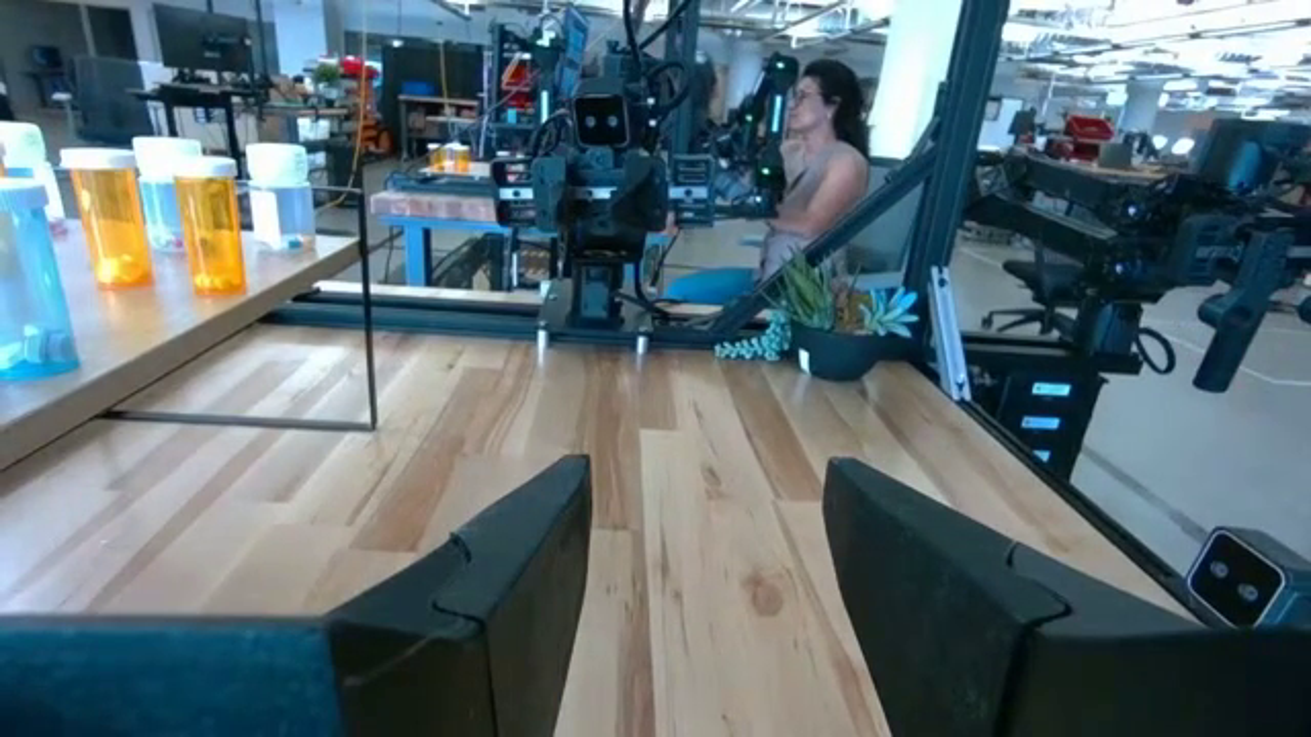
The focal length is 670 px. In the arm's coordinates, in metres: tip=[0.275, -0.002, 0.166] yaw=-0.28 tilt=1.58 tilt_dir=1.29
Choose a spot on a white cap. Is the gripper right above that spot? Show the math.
White cap: pixel (85, 160)
Going straight down, the gripper lands: below the picture
Offset right in the picture ≈ -0.272 m
Offset up in the picture ≈ 0.212 m
Picture right, in the arm's axes = (cos(yaw), sin(yaw)) = (cos(-0.28), sin(-0.28)) = (0.961, -0.276)
Picture up, in the arm's axes = (-sin(yaw), cos(yaw)) = (0.276, 0.961)
Move = offset right × picture right + offset up × picture up = -0.272 × (0.961, -0.276) + 0.212 × (0.276, 0.961) = (-0.203, 0.279) m
Goal = tip + move = (0.275, -0.002) + (-0.203, 0.279) = (0.072, 0.277) m
Length of the move = √((-0.203)² + 0.279²) = 0.345 m
Lined up (within 0.02 m)? 0.345 ≥ 0.02, so no
